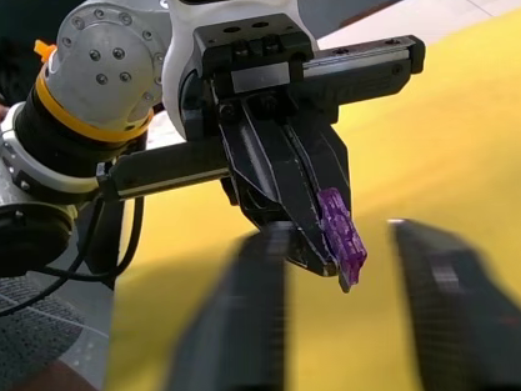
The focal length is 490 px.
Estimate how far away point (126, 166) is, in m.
0.164
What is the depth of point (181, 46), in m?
0.176
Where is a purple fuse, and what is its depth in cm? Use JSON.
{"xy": [346, 246], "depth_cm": 10.6}
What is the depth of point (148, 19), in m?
0.231
